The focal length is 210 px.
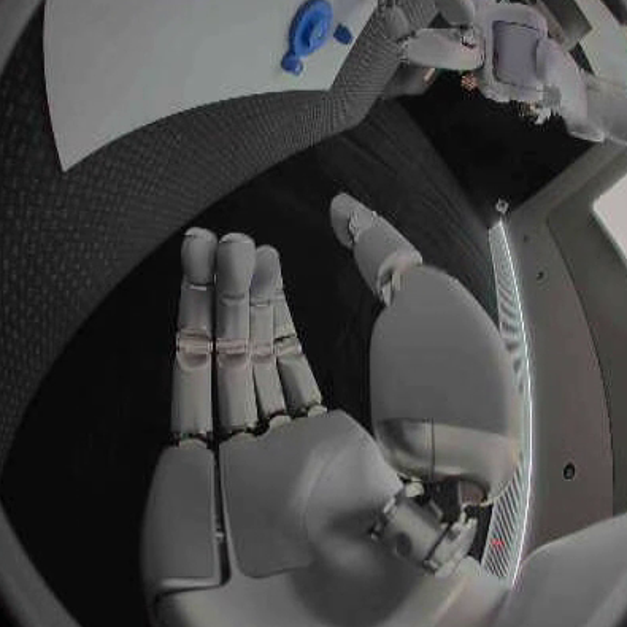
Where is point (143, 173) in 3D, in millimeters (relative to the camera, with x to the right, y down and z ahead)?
(-150, -93, 136)

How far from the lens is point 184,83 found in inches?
4.21

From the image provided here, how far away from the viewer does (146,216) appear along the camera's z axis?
0.168 m

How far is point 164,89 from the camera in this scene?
0.319ft

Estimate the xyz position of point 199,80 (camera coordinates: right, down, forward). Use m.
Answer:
(-0.095, -0.145, 0.115)

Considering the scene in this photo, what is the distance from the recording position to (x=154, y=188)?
15.6 centimetres

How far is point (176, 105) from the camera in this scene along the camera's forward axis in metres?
0.116

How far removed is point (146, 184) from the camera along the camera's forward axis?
0.146 meters

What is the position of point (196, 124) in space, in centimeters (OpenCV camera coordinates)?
(-11.2, -13.6, 14.9)

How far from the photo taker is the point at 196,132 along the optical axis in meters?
0.156

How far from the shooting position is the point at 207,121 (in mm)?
157

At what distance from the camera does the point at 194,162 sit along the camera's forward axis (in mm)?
180
